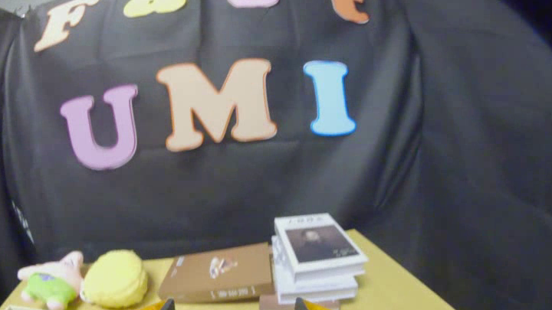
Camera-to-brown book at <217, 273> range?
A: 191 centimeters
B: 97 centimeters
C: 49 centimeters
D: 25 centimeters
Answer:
C
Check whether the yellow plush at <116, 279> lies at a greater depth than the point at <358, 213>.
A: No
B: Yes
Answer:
A
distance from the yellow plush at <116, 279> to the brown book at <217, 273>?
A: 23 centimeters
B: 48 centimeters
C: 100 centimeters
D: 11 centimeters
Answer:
A
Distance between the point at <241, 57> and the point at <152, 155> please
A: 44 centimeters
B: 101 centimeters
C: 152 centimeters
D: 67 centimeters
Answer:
A
